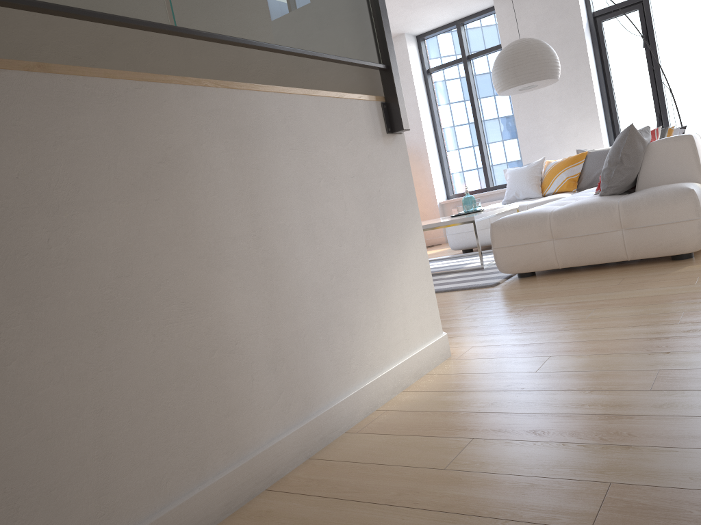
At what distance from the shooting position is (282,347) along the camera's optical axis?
167 centimetres

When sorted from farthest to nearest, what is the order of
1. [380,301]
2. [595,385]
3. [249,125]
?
[380,301]
[595,385]
[249,125]

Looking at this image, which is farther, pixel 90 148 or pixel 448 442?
pixel 448 442

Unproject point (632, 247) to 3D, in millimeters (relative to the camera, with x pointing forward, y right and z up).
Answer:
(3608, 1678, 92)

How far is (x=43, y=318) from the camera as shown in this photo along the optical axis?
1.15m

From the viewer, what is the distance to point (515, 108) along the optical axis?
25.6ft

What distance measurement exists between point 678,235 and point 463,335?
1.60 metres

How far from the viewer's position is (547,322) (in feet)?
8.85

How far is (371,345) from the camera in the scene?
79.8 inches

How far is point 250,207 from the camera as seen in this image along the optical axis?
164 centimetres

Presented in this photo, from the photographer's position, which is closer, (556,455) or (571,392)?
(556,455)

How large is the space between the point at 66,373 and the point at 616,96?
779 centimetres

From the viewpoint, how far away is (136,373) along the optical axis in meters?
1.29

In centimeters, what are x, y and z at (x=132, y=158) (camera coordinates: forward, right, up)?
(135, -49, 23)

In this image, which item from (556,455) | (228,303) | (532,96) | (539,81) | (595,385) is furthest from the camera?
(532,96)

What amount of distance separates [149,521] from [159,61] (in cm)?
162

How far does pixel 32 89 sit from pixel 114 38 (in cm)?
113

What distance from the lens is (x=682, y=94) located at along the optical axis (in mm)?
7152

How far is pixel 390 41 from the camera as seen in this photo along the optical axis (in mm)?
2284

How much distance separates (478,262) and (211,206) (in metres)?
4.13

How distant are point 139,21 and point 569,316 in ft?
7.00

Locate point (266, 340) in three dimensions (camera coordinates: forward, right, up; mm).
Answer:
(1624, -224, -208)

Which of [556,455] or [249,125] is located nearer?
[556,455]
